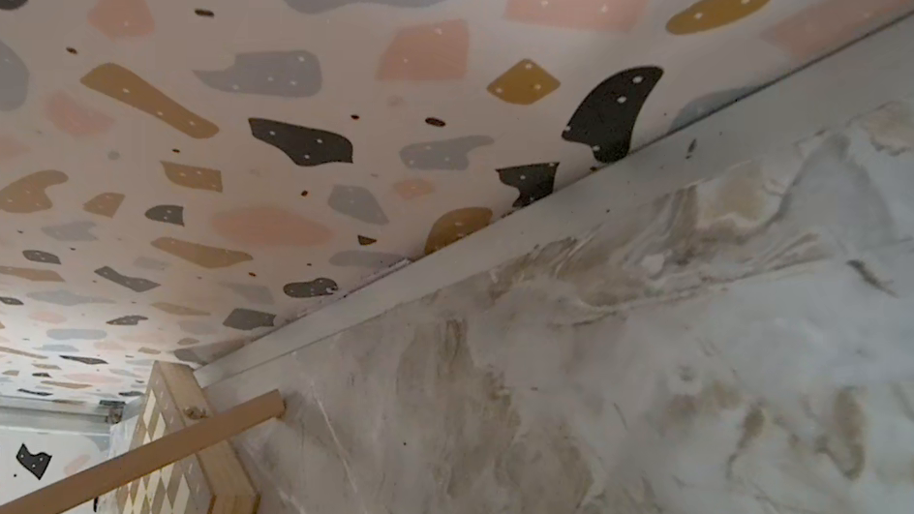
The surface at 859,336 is 0.0 cm above the floor.
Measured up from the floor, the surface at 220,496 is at 2.7 cm.
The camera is 16.4 cm above the floor.
